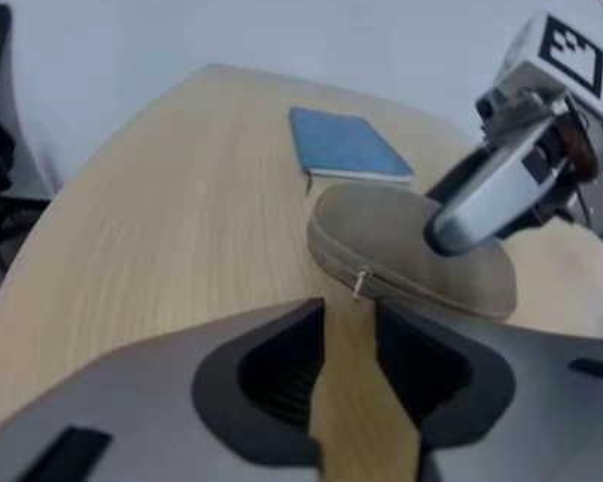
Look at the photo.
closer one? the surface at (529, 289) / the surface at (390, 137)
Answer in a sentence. Pretty sure it's the surface at (529, 289).
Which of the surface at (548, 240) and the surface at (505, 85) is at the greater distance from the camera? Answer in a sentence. The surface at (548, 240), it's more distant.
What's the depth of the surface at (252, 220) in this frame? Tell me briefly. About 0.175 m.
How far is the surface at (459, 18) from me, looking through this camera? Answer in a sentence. That's 0.431 m.
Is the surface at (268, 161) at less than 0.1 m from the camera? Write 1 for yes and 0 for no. 0
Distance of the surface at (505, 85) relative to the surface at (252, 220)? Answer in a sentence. I'd say 0.210 m.
